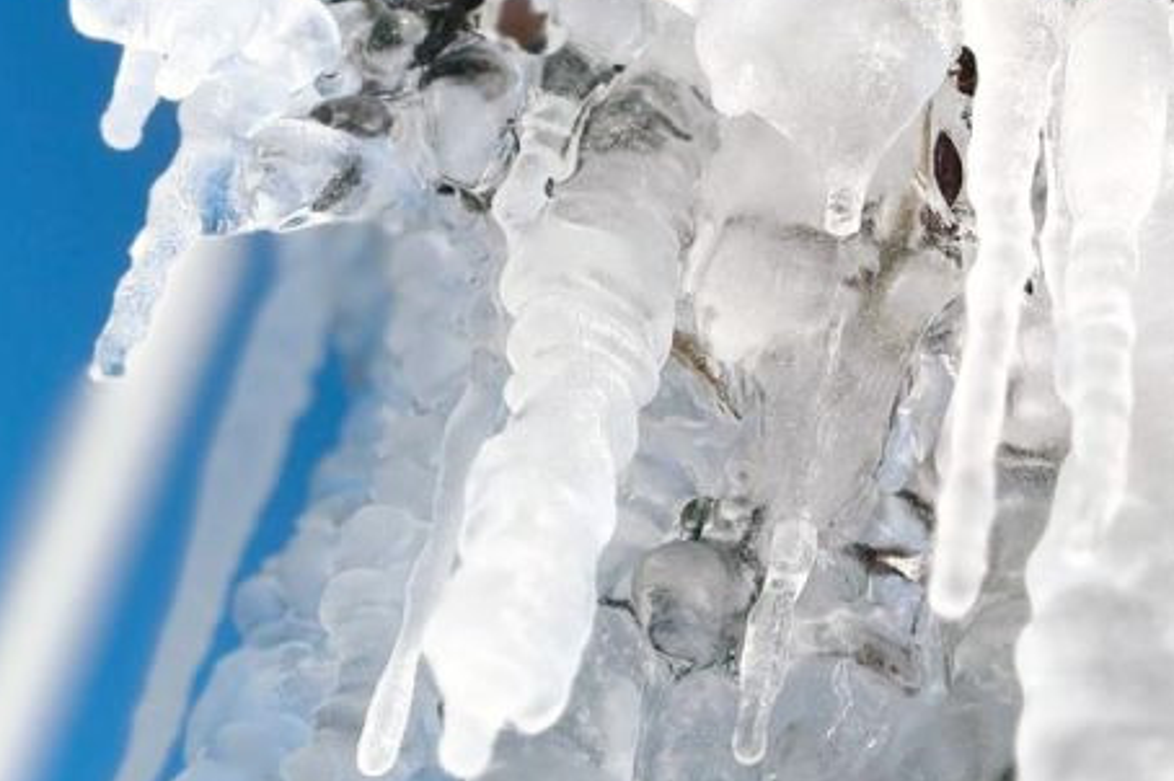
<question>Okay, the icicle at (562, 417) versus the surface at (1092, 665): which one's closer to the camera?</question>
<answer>It's the surface at (1092, 665).</answer>
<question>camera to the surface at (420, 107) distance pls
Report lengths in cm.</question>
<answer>Roughly 27.7 centimetres from the viewpoint.</answer>
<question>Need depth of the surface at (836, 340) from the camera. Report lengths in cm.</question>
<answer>Its depth is about 25.8 centimetres.</answer>
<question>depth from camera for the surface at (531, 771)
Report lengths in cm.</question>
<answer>22.5 centimetres, roughly.</answer>
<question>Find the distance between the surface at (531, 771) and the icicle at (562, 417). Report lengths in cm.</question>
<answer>It's about 3.4 centimetres.</answer>
